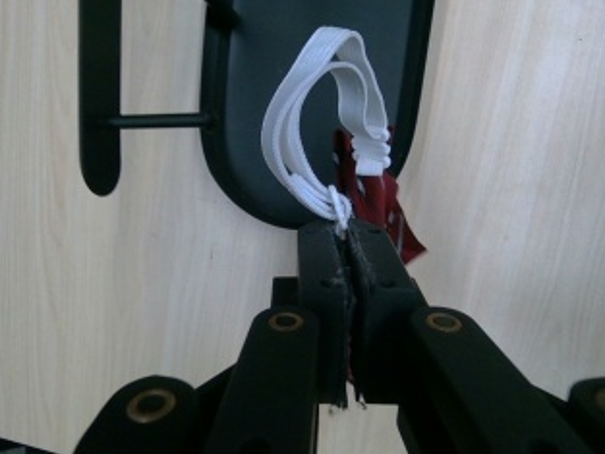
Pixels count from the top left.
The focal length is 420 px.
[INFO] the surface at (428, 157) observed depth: 12.2 in
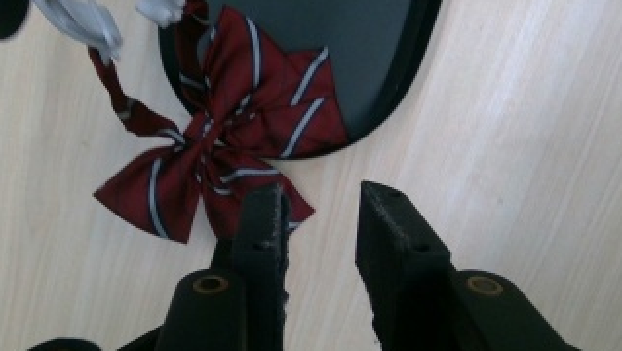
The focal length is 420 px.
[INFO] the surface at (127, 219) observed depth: 8.8 in
